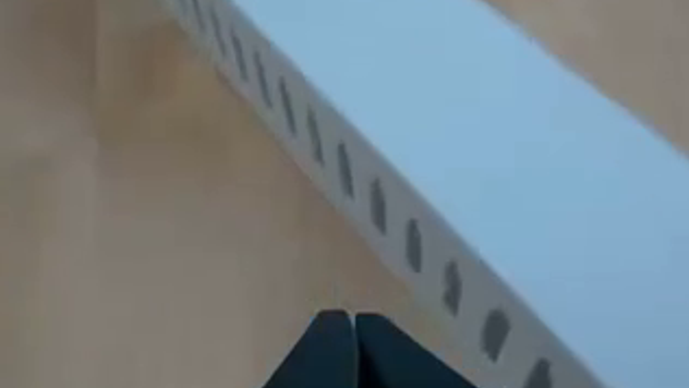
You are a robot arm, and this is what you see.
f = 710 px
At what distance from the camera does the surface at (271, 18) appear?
19.3 cm.
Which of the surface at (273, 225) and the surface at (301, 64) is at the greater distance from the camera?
The surface at (273, 225).
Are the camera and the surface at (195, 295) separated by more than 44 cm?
No.
